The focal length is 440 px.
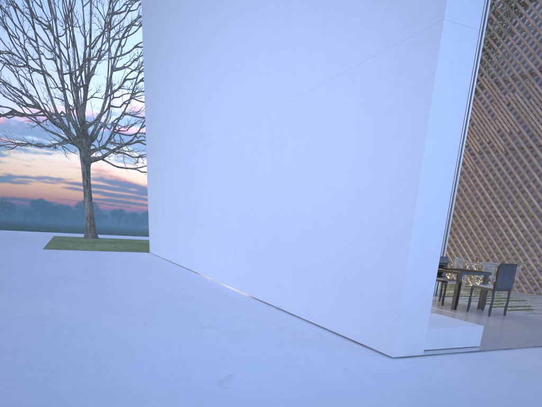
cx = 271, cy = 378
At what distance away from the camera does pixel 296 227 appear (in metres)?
2.96

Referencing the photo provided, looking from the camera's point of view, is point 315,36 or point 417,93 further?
point 315,36

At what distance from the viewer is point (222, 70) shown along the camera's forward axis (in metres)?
4.03

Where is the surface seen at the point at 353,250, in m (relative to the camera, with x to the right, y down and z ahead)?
(0.45, -0.70, 2.38)

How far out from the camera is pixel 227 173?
414 centimetres

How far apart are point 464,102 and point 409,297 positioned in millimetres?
837

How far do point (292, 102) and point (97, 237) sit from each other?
485 inches

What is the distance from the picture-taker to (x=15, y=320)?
8.16ft

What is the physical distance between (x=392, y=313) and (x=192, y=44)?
4.59m

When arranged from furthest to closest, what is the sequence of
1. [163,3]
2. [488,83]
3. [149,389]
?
[163,3]
[488,83]
[149,389]

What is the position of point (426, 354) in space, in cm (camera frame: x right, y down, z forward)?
(81, -13, 228)

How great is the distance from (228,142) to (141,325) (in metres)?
2.41

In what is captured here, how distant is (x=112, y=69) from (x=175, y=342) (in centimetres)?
1380

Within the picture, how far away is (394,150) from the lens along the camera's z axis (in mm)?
2025

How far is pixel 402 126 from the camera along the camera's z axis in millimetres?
1962

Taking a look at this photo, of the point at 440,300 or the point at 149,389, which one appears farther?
the point at 440,300

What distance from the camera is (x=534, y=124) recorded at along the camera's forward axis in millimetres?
5099

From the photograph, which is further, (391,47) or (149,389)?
(391,47)

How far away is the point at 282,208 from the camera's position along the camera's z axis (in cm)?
312

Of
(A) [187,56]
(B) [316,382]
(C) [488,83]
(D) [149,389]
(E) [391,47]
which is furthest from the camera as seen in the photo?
(C) [488,83]

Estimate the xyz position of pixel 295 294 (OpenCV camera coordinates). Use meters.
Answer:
(0.17, -0.59, 3.06)

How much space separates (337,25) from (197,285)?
252 cm

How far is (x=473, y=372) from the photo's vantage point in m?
2.02
